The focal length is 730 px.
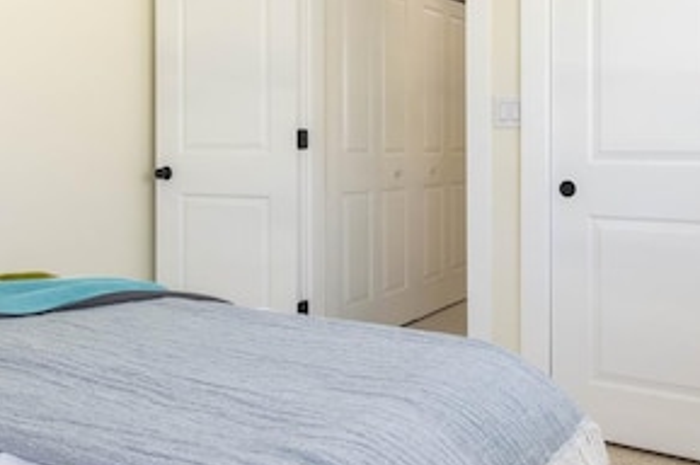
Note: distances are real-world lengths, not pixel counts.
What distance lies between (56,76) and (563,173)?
2125 mm

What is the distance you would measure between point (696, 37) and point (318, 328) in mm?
1678

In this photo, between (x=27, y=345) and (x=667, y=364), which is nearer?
(x=27, y=345)

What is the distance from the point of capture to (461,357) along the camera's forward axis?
1.24 m

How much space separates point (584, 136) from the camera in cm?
252

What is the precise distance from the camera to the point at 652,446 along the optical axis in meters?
2.49

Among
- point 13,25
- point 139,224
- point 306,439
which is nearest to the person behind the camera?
point 306,439

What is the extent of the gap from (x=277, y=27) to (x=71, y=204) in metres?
1.17

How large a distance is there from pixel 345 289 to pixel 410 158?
93 centimetres

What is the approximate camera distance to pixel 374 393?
105 centimetres

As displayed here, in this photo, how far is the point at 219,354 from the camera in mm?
1267

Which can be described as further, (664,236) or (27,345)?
(664,236)

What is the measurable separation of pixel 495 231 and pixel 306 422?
1.90 metres

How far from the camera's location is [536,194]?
103 inches

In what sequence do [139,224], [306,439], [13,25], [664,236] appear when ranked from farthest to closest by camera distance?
1. [139,224]
2. [13,25]
3. [664,236]
4. [306,439]

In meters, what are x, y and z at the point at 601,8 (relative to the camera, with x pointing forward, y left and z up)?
(2.44, -0.88, 0.78)

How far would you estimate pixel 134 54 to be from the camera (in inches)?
135

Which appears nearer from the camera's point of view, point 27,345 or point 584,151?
point 27,345

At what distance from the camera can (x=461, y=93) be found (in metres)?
4.70

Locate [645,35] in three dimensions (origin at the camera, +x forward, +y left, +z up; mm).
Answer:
(2374, -1004, 671)

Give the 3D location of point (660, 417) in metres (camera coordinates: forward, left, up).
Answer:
(2.47, -1.05, -0.61)

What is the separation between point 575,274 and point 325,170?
124 centimetres

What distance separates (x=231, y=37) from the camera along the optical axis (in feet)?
10.6
